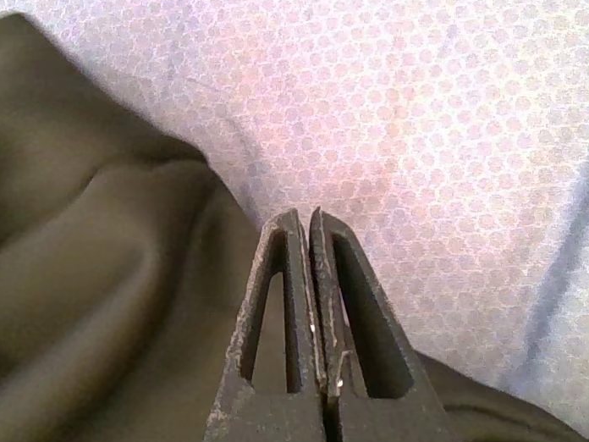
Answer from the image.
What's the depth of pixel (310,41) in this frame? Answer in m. 0.229 m
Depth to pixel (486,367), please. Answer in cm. 19.5 cm
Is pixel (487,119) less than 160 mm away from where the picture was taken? No
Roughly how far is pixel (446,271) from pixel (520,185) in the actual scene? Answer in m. 0.040 m
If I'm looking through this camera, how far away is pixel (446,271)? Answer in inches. 8.0 in
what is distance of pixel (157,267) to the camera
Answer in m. 0.192 m
